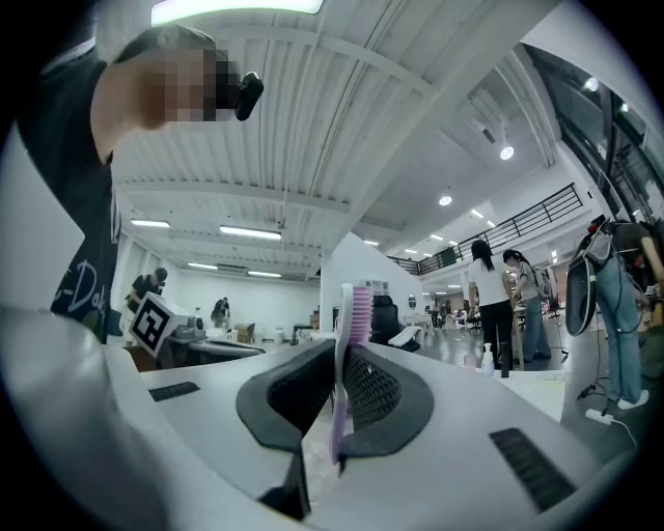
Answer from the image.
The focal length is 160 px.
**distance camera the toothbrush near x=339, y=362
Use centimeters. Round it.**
10

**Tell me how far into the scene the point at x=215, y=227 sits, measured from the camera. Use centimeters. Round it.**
290

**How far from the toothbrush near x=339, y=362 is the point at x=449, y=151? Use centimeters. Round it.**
646

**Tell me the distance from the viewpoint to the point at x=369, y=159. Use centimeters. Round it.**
165

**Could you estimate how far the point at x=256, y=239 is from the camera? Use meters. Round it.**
3.69

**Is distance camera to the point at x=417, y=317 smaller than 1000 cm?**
yes

